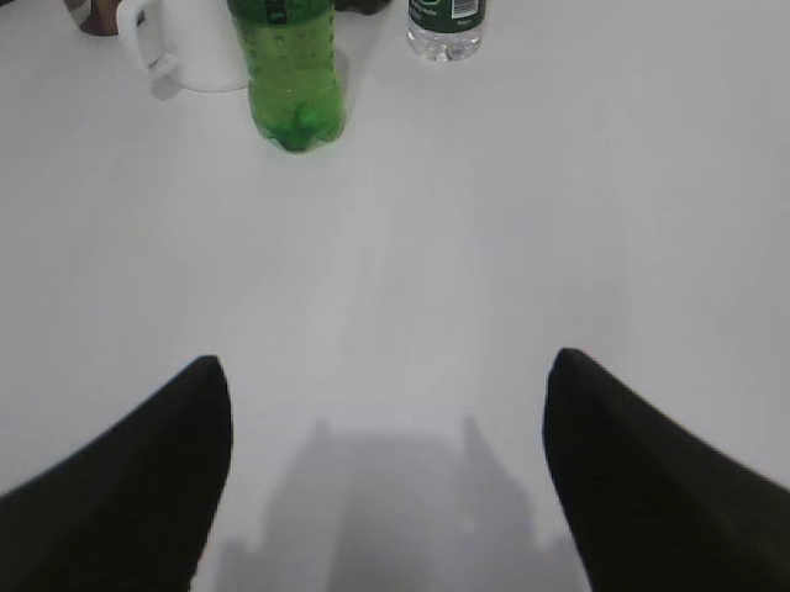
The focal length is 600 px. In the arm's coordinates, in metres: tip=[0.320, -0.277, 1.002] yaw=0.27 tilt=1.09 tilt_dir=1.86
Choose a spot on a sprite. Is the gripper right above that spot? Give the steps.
Sprite: at (290, 68)
Spot straight below the gripper: (401, 562)
Gap right in the picture ≈ -0.052 m
Gap up in the picture ≈ 0.229 m
Picture right, in the arm's axes = (cos(yaw), sin(yaw)) = (cos(0.27), sin(0.27)) = (0.964, 0.267)
Picture up, in the arm's axes = (-sin(yaw), cos(yaw)) = (-0.267, 0.964)
Move = gap right × picture right + gap up × picture up = -0.052 × (0.964, 0.267) + 0.229 × (-0.267, 0.964) = (-0.111, 0.207) m
Target = tip + move = (0.320, -0.277) + (-0.111, 0.207) = (0.209, -0.070) m
Length of the move = √((-0.111)² + 0.207²) = 0.235 m
Lined up (within 0.02 m)? 0.235 ≥ 0.02, so no
